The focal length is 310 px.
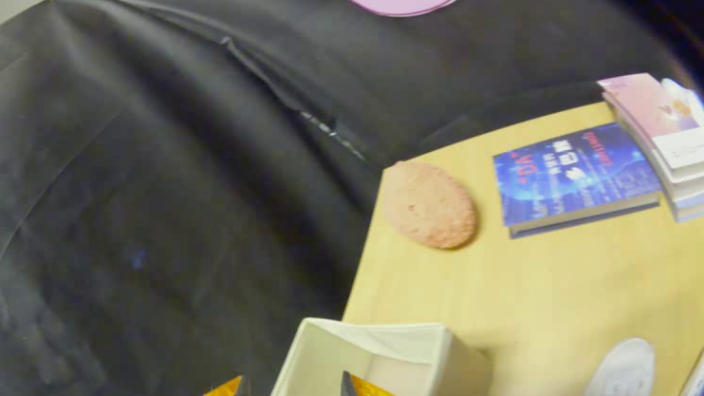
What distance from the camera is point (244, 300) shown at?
1.802ft

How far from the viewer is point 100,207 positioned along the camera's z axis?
1.332ft

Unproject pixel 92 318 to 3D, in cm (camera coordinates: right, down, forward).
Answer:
(-42.0, 20.4, 33.8)

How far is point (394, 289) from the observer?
1.709ft

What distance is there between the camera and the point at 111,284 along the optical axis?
386mm

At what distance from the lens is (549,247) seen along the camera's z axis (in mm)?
364

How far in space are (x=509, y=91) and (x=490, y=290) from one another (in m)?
0.543

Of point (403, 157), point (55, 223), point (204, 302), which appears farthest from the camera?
point (403, 157)

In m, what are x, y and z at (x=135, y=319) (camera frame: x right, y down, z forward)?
(-0.368, 0.224, 0.396)

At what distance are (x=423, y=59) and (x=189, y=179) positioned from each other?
0.589 m

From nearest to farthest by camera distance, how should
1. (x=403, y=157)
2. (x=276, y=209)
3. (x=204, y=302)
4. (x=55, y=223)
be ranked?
(x=55, y=223) → (x=204, y=302) → (x=276, y=209) → (x=403, y=157)

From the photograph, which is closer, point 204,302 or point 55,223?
point 55,223

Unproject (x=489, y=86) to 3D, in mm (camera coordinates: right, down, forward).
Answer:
(333, -318, 650)

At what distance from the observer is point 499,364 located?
0.303 metres

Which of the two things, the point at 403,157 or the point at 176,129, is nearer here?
the point at 176,129

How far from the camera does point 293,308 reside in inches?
24.24

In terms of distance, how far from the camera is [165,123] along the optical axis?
0.544 meters

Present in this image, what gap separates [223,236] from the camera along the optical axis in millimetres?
562

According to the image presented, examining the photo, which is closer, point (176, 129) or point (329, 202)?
point (176, 129)

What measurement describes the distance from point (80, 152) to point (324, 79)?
1.872 feet

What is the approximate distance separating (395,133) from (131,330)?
0.802 metres

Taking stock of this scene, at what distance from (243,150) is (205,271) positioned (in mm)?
316

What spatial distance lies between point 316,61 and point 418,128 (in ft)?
1.055
